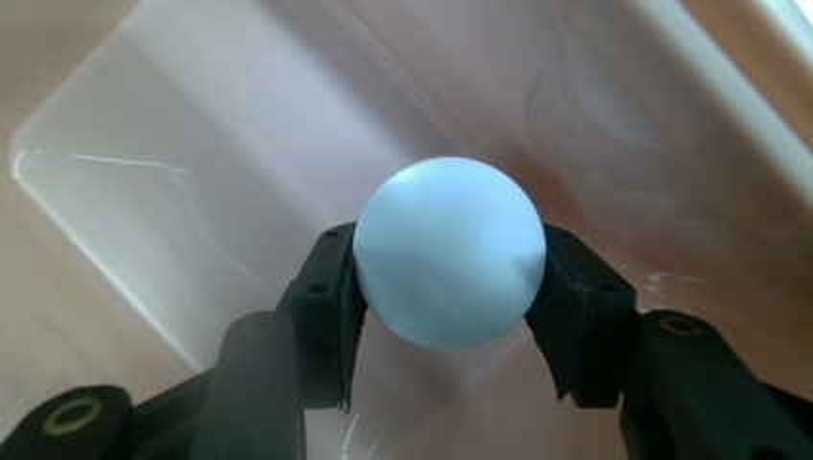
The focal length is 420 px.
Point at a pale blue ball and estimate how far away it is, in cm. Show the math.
Location: (445, 252)
Edge pixels: (353, 253), (545, 253)
Size in the image = 545 - 353 = 192 px
Actual size ≈ 3.8 cm
Depth = focal length * actual size / size in the image = 420 * 3.8 / 192 = 8.3 cm
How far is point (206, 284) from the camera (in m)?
0.175
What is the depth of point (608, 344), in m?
0.072
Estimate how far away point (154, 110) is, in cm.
16.9
